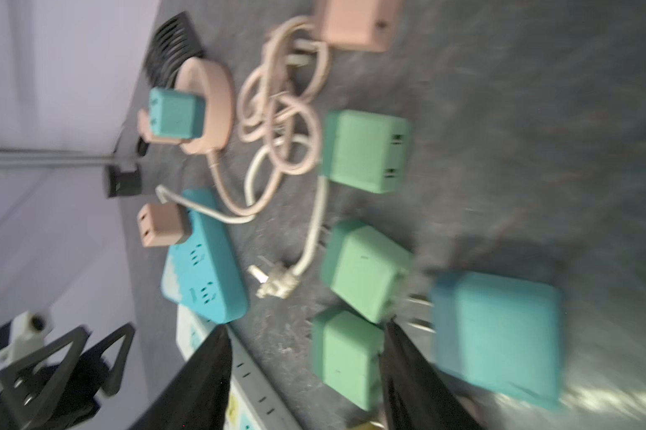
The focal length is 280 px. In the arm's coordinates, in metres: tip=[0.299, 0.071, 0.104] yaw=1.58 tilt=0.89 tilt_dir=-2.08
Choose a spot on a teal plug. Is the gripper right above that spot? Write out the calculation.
Teal plug: at (174, 108)
Where the gripper would land: (426, 272)
Error right in the image ≈ -0.221 m
Error up in the image ≈ 0.108 m
Image right, in the arm's axes = (cos(yaw), sin(yaw)) = (cos(1.58), sin(1.58)) = (-0.009, 1.000)
Image up, in the arm's axes = (-sin(yaw), cos(yaw)) = (-1.000, -0.009)
Move = error right × image right + error up × image up = -0.221 × (-0.009, 1.000) + 0.108 × (-1.000, -0.009) = (-0.106, -0.222) m
New position = tip + move = (0.299, 0.071) + (-0.106, -0.222) = (0.193, -0.151) m
Distance to move = √((-0.106)² + (-0.222)²) = 0.246 m
Lined up (within 0.02 m)? 0.246 ≥ 0.02, so no
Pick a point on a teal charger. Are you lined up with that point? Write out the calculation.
Teal charger: at (497, 318)
Where the gripper would land: (426, 272)
Error right in the image ≈ 0.039 m
Error up in the image ≈ -0.001 m
Image right, in the arm's axes = (cos(yaw), sin(yaw)) = (cos(1.58), sin(1.58)) = (-0.009, 1.000)
Image up, in the arm's axes = (-sin(yaw), cos(yaw)) = (-1.000, -0.009)
Move = error right × image right + error up × image up = 0.039 × (-0.009, 1.000) + (-0.001) × (-1.000, -0.009) = (0.001, 0.039) m
New position = tip + move = (0.299, 0.071) + (0.001, 0.039) = (0.300, 0.110) m
Distance to move = √(0.001² + 0.039²) = 0.039 m
Lined up (within 0.02 m)? 0.039 ≥ 0.02, so no
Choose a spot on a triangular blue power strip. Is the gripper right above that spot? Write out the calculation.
Triangular blue power strip: at (202, 281)
Where the gripper would land: (426, 272)
Error right in the image ≈ -0.226 m
Error up in the image ≈ -0.062 m
Image right, in the arm's axes = (cos(yaw), sin(yaw)) = (cos(1.58), sin(1.58)) = (-0.009, 1.000)
Image up, in the arm's axes = (-sin(yaw), cos(yaw)) = (-1.000, -0.009)
Move = error right × image right + error up × image up = -0.226 × (-0.009, 1.000) + (-0.062) × (-1.000, -0.009) = (0.064, -0.225) m
New position = tip + move = (0.299, 0.071) + (0.064, -0.225) = (0.363, -0.154) m
Distance to move = √(0.064² + (-0.225)²) = 0.234 m
Lined up (within 0.02 m)? 0.234 ≥ 0.02, so no
